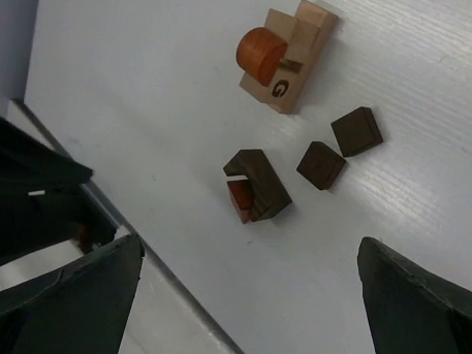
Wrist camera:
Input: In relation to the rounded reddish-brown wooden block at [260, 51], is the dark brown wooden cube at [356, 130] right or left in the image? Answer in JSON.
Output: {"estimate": "right"}
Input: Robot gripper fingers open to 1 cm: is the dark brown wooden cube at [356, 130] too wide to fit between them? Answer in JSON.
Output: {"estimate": true}
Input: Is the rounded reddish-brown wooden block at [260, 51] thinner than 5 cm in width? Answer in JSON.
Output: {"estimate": true}
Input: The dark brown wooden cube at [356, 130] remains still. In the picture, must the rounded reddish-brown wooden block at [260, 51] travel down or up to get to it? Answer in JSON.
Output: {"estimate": "down"}
